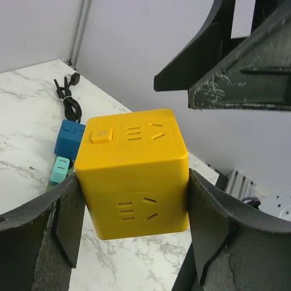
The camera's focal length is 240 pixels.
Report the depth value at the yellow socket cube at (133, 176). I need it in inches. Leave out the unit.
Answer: 4.8
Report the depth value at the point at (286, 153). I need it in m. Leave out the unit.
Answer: 0.726
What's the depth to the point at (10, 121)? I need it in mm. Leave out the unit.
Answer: 579
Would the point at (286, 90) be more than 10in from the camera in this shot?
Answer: no
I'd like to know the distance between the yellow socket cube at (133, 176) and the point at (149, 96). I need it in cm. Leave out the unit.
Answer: 74.6
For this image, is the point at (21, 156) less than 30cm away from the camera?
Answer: no
